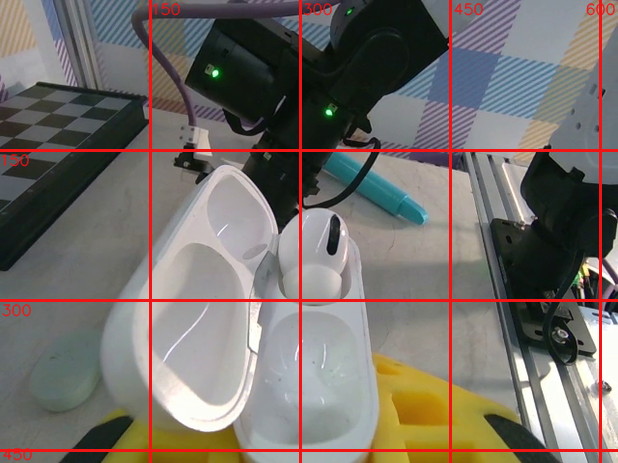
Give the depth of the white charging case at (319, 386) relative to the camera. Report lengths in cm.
Roughly 6.1 centimetres from the viewpoint.
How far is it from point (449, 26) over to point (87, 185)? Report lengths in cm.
Estimated: 45.1 centimetres.
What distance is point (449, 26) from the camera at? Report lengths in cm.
23.2 centimetres from the camera.
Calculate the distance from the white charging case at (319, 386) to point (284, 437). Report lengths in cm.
Estimated: 0.9 centimetres.
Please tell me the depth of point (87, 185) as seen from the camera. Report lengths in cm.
That's 48.4 centimetres.
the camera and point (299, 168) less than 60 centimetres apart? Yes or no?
yes
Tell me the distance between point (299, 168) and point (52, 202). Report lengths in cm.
roughly 31.0 centimetres
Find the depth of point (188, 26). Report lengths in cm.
Maybe 66.0 centimetres.
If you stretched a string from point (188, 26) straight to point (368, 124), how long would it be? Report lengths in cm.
Close to 53.8 centimetres.
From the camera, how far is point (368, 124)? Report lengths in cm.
I'd estimate 27.7 centimetres.
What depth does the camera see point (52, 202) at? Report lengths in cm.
I'd say 42.4 centimetres.
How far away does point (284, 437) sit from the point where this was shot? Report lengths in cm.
Point (284, 437) sits about 5.5 centimetres away.
